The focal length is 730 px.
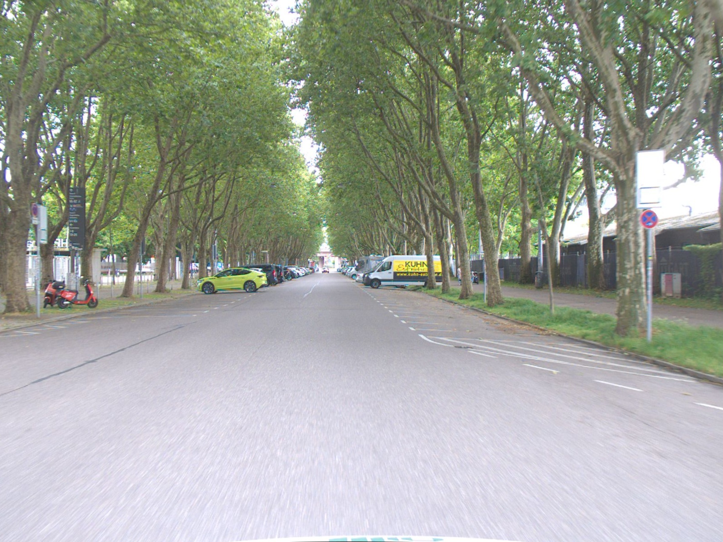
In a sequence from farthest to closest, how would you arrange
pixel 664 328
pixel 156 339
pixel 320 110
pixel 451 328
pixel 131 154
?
pixel 131 154, pixel 320 110, pixel 451 328, pixel 664 328, pixel 156 339

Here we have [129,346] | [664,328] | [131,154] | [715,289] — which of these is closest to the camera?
[129,346]

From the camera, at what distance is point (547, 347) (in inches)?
654

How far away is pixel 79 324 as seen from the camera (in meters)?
22.5

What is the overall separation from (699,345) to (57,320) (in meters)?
19.7

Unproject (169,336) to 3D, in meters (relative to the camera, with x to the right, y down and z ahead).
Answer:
(-4.63, 1.49, 17.48)

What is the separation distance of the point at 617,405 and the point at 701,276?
24.7m

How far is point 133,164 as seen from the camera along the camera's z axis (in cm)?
5811

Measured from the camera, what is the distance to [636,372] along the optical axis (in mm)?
12295

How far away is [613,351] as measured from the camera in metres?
16.4

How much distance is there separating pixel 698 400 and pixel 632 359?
546 centimetres

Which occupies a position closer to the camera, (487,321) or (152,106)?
(487,321)

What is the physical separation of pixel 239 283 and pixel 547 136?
27.6 meters

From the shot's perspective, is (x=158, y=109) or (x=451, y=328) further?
(x=158, y=109)

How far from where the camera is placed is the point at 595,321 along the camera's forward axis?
22338 mm

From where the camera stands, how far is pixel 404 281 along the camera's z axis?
192 ft

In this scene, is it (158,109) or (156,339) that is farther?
(158,109)

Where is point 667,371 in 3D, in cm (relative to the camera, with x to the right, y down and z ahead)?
(527, 165, 1266)

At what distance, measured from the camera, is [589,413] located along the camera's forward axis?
8231mm

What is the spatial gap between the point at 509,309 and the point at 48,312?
18.6 meters

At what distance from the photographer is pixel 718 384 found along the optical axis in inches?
438

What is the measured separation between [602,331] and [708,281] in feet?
42.6

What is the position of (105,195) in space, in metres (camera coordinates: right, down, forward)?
(-18.35, -5.17, 51.99)
